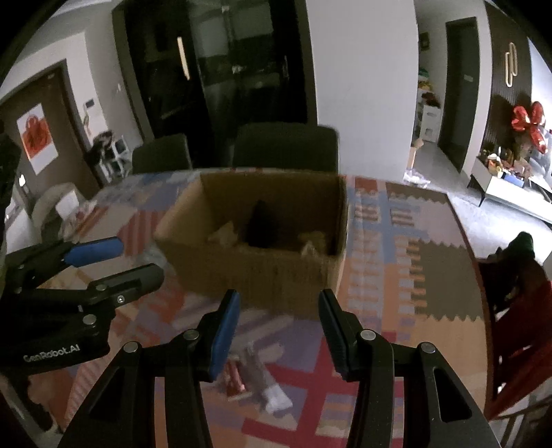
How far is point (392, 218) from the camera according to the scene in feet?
1.380

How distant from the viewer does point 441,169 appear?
1.933 meters

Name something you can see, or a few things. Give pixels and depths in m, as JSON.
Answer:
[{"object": "white packet", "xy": [272, 393], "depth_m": 0.214}]

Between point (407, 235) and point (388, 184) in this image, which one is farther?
point (388, 184)

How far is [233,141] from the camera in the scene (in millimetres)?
1515

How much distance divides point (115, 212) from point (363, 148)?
53.44 inches

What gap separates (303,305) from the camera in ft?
0.862

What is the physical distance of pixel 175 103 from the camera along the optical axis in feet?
4.551

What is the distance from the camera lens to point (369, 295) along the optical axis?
1.010ft

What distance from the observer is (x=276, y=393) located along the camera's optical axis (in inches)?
8.43

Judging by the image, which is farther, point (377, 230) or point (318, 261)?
point (377, 230)

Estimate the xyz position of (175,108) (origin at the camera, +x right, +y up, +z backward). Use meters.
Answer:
(-0.892, 1.110, -1.416)

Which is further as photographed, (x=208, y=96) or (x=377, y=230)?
(x=208, y=96)

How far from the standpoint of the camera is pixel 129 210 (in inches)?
23.33

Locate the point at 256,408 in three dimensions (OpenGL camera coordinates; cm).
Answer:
(-3.0, -22.3, -21.1)

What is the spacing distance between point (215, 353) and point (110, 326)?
1.355 feet

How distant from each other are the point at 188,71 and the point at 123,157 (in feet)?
3.434

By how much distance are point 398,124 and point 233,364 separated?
1.371 meters
